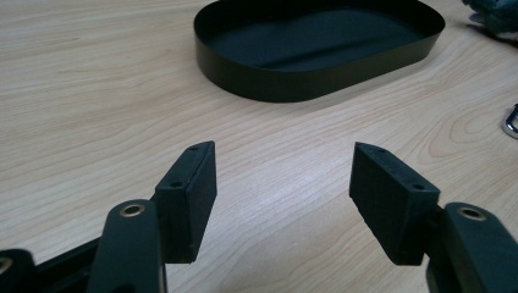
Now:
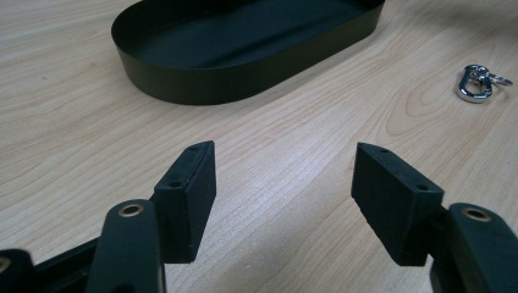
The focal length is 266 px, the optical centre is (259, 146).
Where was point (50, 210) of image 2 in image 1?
[134, 168]
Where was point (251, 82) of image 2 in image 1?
[309, 87]
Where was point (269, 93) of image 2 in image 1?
[322, 100]
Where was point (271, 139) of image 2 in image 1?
[322, 141]
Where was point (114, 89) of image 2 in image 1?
[186, 75]
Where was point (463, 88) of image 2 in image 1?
[510, 124]
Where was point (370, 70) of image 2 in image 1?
[419, 93]
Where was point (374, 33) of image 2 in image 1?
[427, 58]
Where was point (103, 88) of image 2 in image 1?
[177, 73]
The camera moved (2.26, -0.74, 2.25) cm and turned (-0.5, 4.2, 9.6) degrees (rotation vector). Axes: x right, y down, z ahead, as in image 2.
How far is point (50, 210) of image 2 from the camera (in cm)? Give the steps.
In image 1: (134, 168)
Lens distortion: small
With the camera's turn undone = (134, 168) rotated by (0.5, -4.2, -9.6) degrees = (115, 189)
Disparity in x = 115 - 50 = 65 px
Pixels from centre = 115 - 259 = -144 px
Depth = (focal length * move right - pixels from centre * move ahead) / disparity = (266 * 2.26 - (-144) * 2.25) / 65 = (601.16 - (-324)) / 65 = 925.16 / 65 = 14.2 cm
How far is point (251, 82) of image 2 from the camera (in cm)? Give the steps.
In image 1: (309, 87)
Lens distortion: small
With the camera's turn undone = (309, 87) rotated by (0.5, -4.2, -9.6) degrees = (279, 79)
Disparity in x = 279 - 251 = 28 px
Pixels from centre = 279 - 259 = 20 px
Depth = (focal length * move right - pixels from centre * move ahead) / disparity = (266 * 2.26 - 20 * 2.25) / 28 = (601.16 - 45) / 28 = 556.16 / 28 = 19.9 cm
